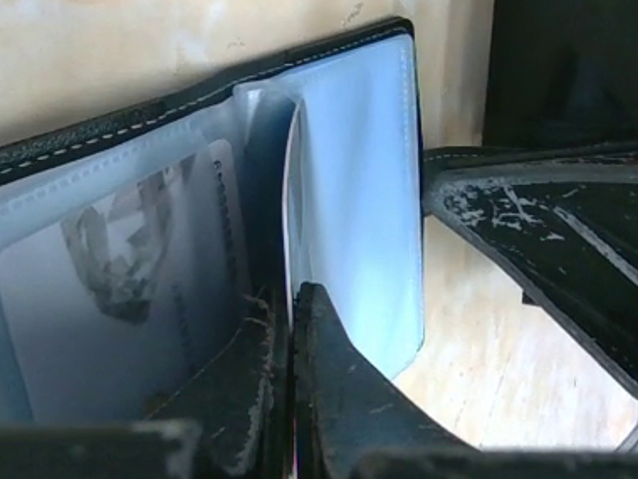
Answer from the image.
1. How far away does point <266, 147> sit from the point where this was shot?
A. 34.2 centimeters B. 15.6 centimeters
B
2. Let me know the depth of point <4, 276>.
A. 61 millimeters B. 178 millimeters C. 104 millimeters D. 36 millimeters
C
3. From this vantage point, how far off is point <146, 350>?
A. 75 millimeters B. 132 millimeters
B
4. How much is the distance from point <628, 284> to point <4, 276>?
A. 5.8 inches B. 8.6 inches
A
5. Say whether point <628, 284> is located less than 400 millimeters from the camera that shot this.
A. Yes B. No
A
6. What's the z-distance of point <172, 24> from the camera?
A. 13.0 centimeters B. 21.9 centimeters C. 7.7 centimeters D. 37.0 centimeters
A
